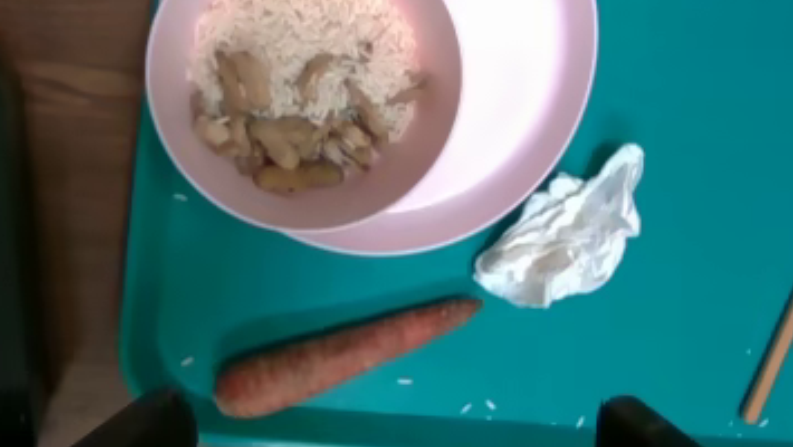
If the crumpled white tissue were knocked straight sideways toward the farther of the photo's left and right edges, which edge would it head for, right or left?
left
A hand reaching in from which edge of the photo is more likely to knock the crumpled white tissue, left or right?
right
